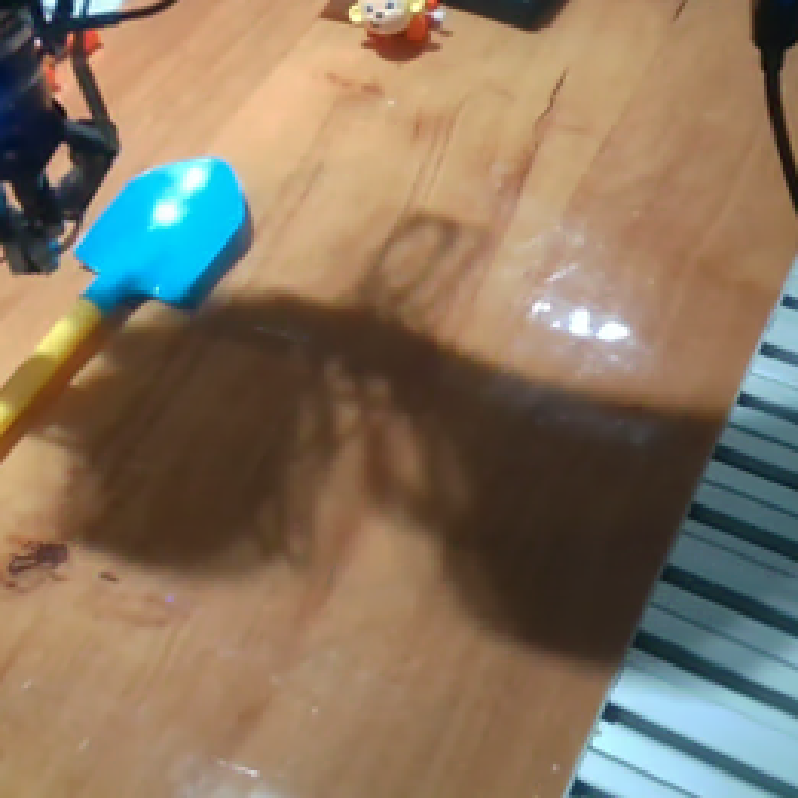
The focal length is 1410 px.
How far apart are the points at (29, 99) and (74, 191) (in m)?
0.072
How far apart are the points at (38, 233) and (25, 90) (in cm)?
11.3
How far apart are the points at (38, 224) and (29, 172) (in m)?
0.042
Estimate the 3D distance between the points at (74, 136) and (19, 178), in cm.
3.9
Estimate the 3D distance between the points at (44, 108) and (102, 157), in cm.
4.2
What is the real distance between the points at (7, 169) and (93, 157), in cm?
4.6
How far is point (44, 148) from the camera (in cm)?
76.7
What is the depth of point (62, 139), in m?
0.767
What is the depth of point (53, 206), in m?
0.803
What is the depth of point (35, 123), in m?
0.754
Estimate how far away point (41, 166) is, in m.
0.777
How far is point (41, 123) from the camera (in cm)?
75.5
